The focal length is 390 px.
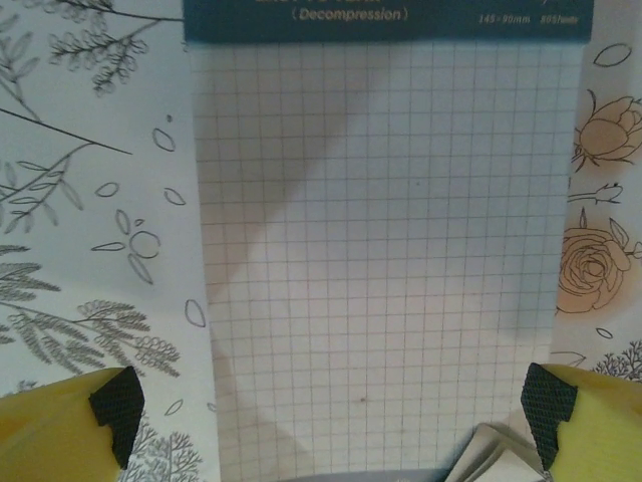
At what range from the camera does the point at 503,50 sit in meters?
0.101

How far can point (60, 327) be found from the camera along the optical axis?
0.375 feet

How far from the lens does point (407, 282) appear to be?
0.112 metres

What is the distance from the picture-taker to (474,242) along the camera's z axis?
0.363 ft

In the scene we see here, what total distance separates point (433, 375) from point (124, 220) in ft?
0.333

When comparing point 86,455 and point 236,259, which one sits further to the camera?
point 236,259

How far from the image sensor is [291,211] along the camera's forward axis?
10.7cm

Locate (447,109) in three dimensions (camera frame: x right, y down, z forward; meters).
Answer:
(0.033, -0.035, 0.104)

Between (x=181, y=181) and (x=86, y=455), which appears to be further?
(x=181, y=181)

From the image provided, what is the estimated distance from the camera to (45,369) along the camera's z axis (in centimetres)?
11.7

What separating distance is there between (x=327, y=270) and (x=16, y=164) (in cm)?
8.9

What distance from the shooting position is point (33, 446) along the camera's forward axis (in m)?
0.062

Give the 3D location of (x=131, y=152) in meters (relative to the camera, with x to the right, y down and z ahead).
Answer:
(-0.052, -0.024, 0.105)

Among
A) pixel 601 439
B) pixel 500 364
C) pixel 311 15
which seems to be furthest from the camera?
pixel 500 364

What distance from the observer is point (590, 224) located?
0.111 meters

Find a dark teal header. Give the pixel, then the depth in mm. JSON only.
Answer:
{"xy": [386, 21], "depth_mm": 97}

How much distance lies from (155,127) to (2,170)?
0.044 metres

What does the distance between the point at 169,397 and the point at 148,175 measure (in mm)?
67
